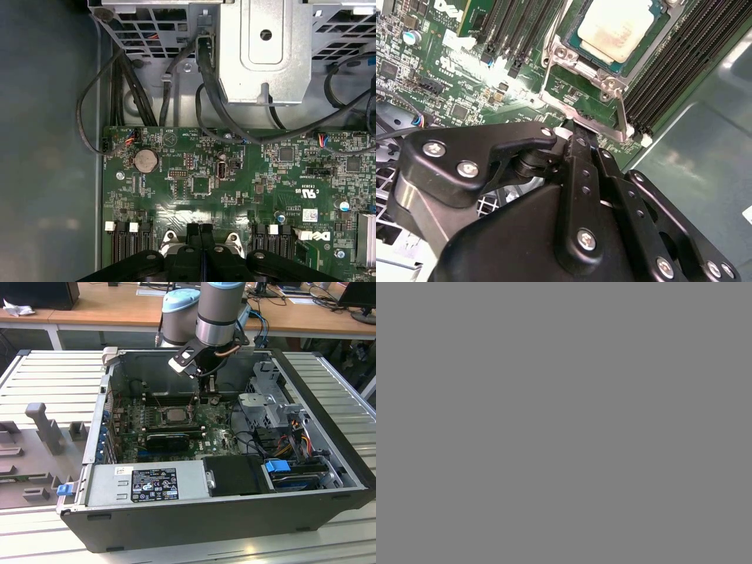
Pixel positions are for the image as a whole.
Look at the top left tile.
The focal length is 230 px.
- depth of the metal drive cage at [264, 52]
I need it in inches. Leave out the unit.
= 4.8
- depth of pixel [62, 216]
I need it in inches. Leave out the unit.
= 5.9
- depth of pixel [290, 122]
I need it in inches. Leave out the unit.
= 8.4
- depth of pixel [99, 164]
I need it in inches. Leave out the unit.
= 8.1
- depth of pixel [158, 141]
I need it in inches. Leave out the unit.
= 8.1
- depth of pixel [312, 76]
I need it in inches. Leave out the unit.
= 8.5
